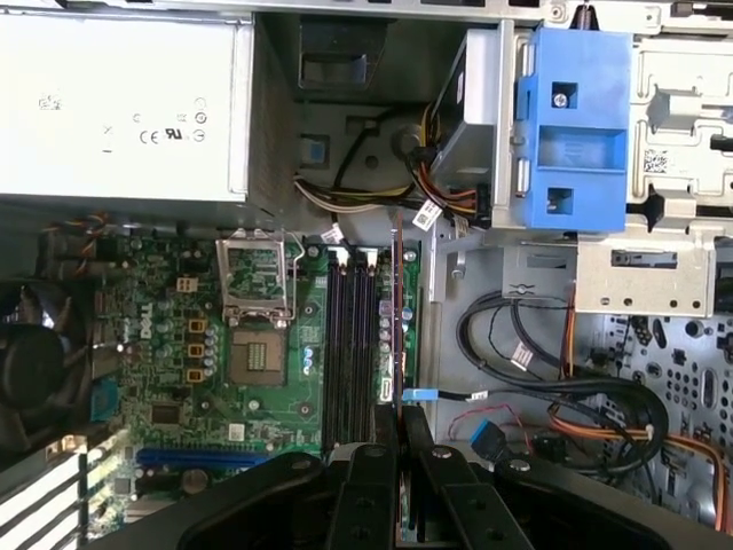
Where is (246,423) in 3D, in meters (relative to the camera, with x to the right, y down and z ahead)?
(-0.090, 0.108, 0.339)

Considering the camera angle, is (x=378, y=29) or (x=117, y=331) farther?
(x=117, y=331)

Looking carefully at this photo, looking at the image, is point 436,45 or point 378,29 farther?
point 436,45

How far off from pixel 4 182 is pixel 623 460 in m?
0.35

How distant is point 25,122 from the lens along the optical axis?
0.19 metres

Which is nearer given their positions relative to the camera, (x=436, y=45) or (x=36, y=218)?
(x=436, y=45)

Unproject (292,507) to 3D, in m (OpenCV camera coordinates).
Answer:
(-0.016, 0.050, 0.099)

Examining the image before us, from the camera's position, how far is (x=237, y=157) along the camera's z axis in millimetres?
193

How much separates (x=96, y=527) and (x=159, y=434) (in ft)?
0.28

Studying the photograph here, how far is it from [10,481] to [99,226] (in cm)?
16.0

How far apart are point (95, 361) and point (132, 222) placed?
0.347ft

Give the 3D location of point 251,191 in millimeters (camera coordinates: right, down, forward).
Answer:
(-51, -39, 201)

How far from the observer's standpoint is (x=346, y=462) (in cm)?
11.4

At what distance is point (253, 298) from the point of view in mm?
329

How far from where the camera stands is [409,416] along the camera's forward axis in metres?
0.15

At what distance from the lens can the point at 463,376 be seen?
0.35 m

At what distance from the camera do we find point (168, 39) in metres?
0.19

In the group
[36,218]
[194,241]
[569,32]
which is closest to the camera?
[569,32]

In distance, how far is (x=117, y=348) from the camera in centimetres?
33.5

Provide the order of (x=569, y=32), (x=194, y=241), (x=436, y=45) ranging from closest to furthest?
(x=569, y=32)
(x=436, y=45)
(x=194, y=241)

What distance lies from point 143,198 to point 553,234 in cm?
18.1

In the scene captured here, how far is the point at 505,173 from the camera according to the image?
18.8 centimetres

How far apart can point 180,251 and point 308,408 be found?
0.495 ft
